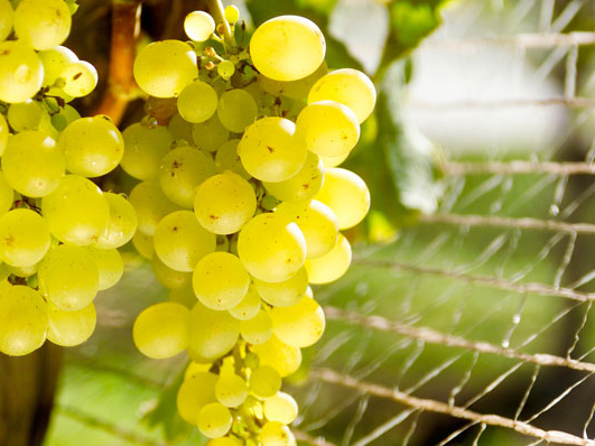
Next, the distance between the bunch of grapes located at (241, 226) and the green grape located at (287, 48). About 4 centimetres
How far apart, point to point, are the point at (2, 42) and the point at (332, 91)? About 7 centimetres
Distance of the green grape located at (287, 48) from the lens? About 21 centimetres
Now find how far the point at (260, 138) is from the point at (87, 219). About 4 centimetres
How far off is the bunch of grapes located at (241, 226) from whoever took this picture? About 22 centimetres
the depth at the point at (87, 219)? About 21 centimetres
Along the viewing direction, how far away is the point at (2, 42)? About 21 centimetres
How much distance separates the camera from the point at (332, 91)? About 23 centimetres
